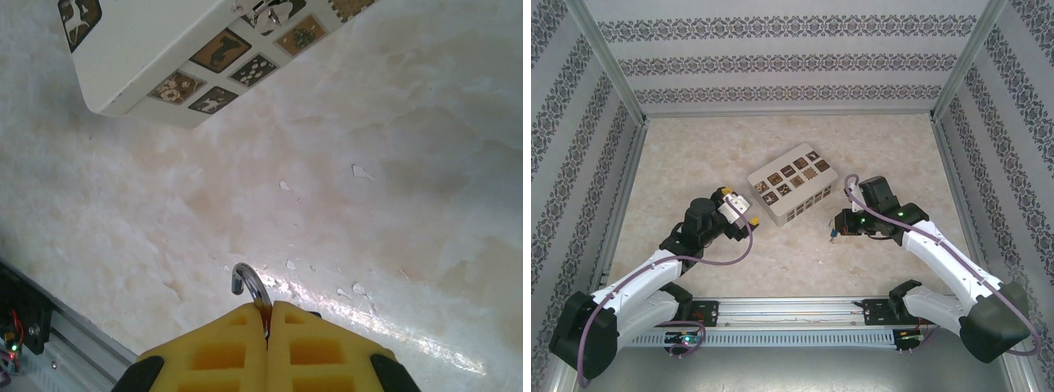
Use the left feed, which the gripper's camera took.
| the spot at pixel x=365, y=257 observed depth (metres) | 0.20 |
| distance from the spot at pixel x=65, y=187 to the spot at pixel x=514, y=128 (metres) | 0.40 |
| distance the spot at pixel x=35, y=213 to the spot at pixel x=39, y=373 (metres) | 0.20 |
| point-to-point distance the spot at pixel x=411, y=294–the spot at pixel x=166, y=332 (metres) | 0.21 |
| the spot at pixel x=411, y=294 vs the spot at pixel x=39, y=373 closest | spot at pixel x=411, y=294 |
